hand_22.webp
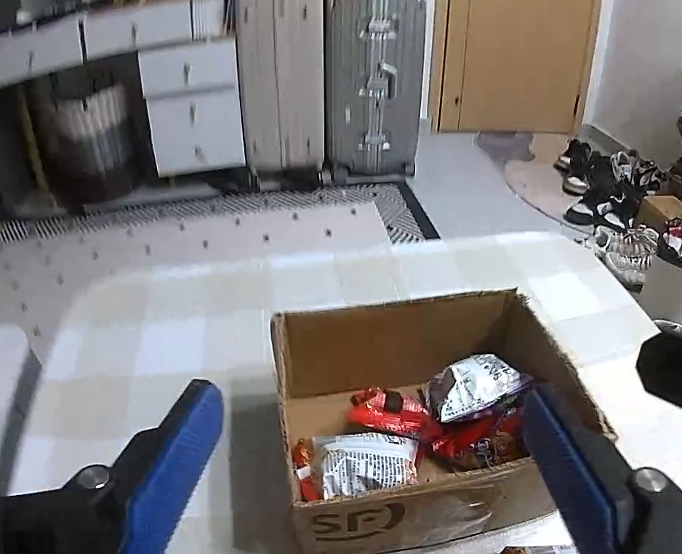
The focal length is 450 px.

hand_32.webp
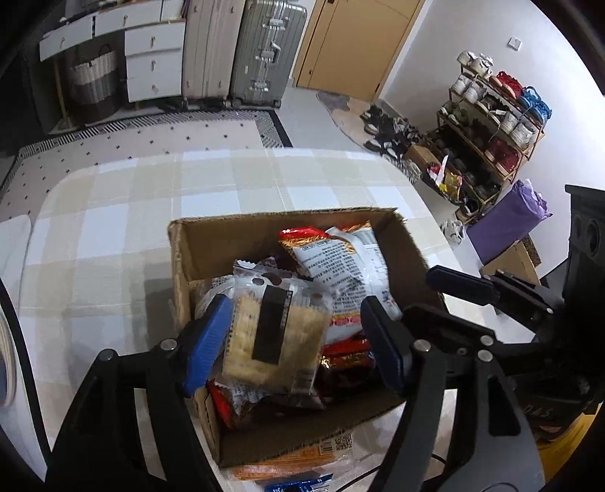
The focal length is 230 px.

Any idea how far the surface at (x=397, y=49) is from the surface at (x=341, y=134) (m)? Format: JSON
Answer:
{"value_m": 1.43}
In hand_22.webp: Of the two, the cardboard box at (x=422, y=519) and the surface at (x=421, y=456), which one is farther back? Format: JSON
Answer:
{"value": "surface at (x=421, y=456)"}
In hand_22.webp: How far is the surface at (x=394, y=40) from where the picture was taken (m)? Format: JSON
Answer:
{"value_m": 1.43}
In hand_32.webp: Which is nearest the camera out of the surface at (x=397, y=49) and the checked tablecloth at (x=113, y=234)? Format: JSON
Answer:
{"value": "checked tablecloth at (x=113, y=234)"}
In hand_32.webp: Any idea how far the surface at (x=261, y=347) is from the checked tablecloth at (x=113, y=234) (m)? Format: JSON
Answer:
{"value_m": 0.24}
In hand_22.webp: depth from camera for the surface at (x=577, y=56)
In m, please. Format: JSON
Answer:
{"value_m": 2.10}
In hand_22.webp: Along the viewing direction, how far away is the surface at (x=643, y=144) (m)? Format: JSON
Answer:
{"value_m": 1.92}
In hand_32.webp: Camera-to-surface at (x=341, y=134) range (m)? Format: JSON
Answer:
{"value_m": 1.44}
